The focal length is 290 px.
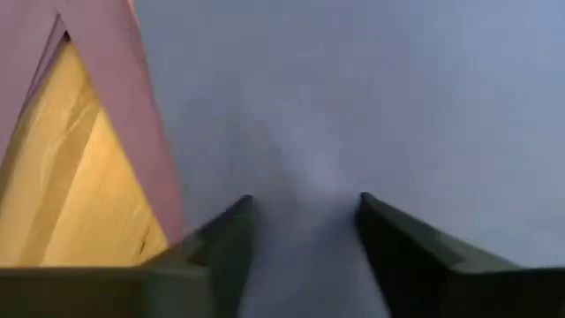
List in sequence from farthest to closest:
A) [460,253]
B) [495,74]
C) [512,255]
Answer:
1. [495,74]
2. [512,255]
3. [460,253]

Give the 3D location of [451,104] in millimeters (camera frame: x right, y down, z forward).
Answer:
(64, -21, 107)

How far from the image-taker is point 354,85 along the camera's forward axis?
0.111 metres

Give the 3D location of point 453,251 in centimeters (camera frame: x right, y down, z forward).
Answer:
(3.9, 2.1, 6.5)

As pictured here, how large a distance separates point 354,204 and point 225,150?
50 mm

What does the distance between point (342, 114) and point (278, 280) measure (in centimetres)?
6.2

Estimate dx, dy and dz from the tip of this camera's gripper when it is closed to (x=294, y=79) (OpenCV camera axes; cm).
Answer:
(-0.6, -5.0, 0.3)

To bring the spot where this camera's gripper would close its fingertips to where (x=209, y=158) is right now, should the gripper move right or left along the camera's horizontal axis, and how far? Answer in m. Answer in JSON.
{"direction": "left", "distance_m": 0.037}

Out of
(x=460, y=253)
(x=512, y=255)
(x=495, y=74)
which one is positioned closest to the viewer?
(x=460, y=253)

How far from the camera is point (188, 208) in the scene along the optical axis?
0.326ft

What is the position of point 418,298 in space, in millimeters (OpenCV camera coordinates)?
(33, 33, 68)

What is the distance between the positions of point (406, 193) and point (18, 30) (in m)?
0.187

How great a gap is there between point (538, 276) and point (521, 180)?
0.072m

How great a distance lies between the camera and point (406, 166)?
10.1 centimetres

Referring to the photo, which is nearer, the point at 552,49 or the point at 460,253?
the point at 460,253

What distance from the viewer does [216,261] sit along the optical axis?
0.199 ft

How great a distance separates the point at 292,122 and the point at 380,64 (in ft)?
0.142

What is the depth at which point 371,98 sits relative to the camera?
10.9 cm

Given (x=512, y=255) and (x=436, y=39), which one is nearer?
(x=512, y=255)

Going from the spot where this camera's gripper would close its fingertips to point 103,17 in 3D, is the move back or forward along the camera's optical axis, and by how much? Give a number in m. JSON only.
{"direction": "forward", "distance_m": 0.025}

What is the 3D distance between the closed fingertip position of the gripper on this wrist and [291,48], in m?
0.065

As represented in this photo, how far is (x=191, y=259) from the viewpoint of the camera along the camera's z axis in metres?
0.060

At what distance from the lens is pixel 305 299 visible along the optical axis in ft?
0.290

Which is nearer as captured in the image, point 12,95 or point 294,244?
point 294,244

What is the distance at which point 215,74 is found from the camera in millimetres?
114

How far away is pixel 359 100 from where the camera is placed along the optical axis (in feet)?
0.358

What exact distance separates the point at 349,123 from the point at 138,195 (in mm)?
83
